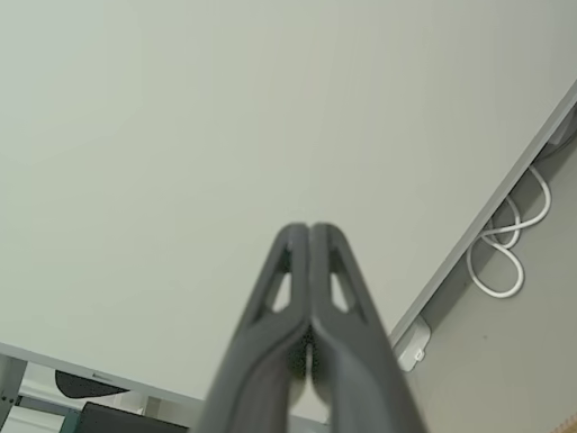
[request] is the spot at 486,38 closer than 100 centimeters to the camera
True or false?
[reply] true
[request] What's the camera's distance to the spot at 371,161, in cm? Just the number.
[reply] 75.8
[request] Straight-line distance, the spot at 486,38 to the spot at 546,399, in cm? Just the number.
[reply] 45.9
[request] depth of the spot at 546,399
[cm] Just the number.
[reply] 66.9
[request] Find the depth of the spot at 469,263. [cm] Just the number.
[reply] 91.6
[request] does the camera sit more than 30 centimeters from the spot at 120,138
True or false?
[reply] true
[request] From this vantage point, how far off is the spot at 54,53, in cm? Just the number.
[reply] 67.0
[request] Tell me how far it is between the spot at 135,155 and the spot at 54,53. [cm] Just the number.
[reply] 15.7
